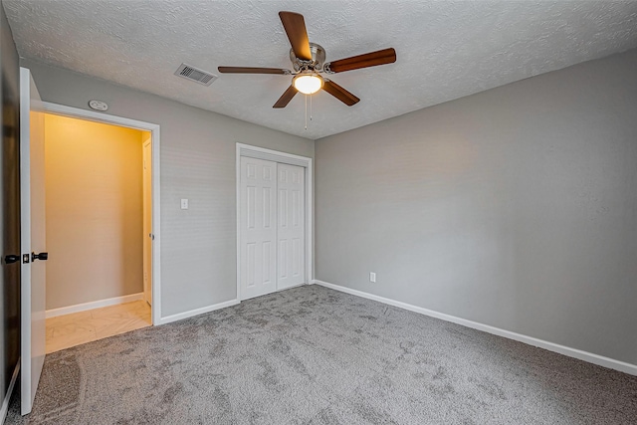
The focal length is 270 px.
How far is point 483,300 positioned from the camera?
2.74 metres

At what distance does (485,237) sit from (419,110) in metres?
1.59

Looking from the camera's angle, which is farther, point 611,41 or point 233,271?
point 233,271

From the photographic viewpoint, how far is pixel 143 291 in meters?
3.76

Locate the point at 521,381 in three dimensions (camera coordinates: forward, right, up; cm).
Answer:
(194, 145, -121)

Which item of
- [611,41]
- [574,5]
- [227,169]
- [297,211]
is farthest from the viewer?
[297,211]

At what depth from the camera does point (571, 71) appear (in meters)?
2.25

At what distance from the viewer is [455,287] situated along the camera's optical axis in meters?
2.93

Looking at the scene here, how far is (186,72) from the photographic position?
2.34 m

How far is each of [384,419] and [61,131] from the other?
14.1ft

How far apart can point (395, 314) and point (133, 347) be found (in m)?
2.65

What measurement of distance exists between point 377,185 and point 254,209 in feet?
5.73

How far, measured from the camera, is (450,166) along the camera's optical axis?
297 cm

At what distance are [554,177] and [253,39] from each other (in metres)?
2.70

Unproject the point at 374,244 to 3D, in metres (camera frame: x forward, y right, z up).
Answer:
(3.69, 0.76, -0.43)

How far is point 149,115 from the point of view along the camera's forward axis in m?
2.80

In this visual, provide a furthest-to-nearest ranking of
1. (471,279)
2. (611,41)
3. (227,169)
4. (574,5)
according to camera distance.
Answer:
(227,169)
(471,279)
(611,41)
(574,5)

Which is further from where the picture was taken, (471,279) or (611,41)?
(471,279)

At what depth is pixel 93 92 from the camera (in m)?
2.46

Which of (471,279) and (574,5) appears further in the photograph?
(471,279)

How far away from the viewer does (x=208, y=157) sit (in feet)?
10.6

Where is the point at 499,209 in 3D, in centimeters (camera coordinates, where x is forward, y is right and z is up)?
(264, 176, 3)

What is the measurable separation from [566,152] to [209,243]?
3.64 m
